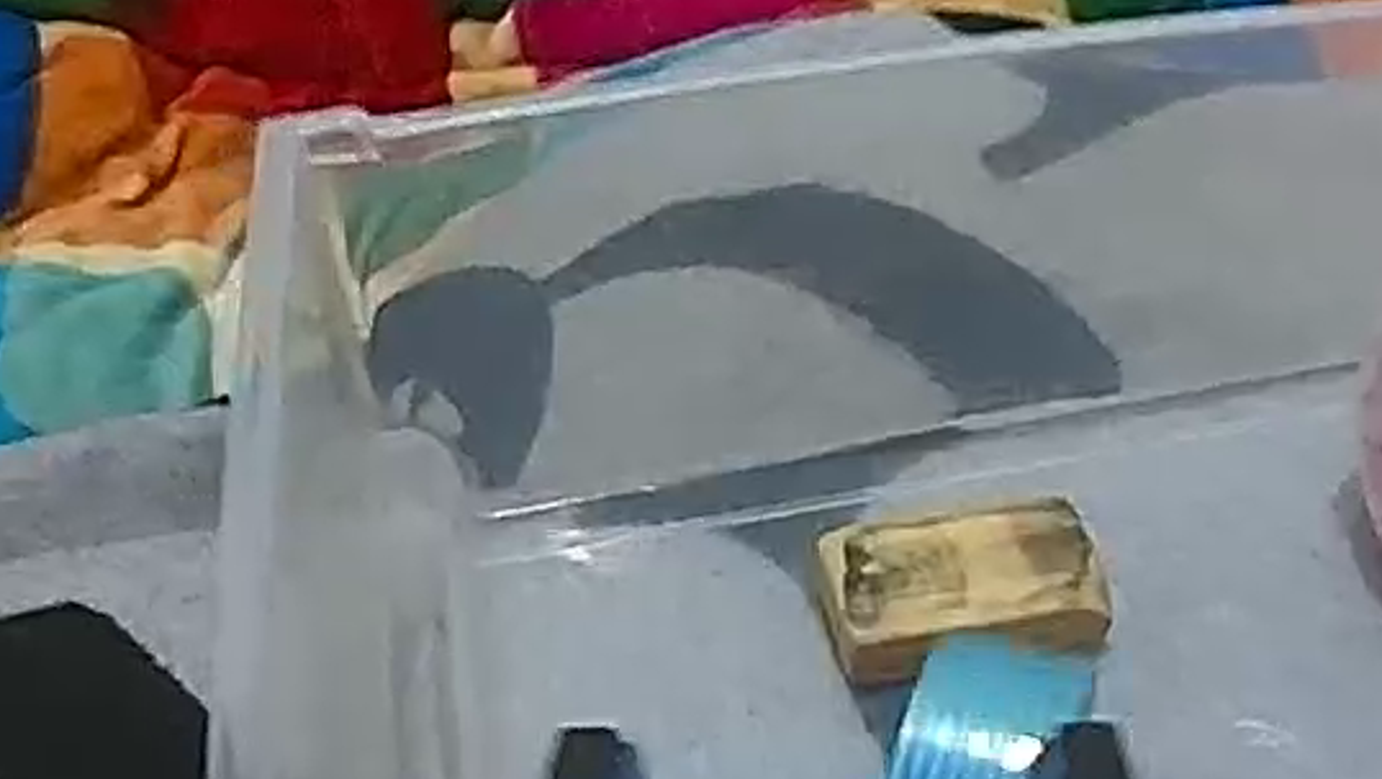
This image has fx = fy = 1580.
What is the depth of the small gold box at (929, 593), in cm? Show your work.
Physical size ≈ 4.2 cm
Endpoints: (820, 612), (1101, 564)
Size in pixels = √((1101 − 820)² + (612 − 564)²) = 285 px
Depth = focal length × physical size / size in pixels = 1580 × 4.2 / 285 = 23.3 cm
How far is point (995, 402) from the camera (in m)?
0.260
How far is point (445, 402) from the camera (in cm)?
23.5
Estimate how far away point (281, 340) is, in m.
0.171
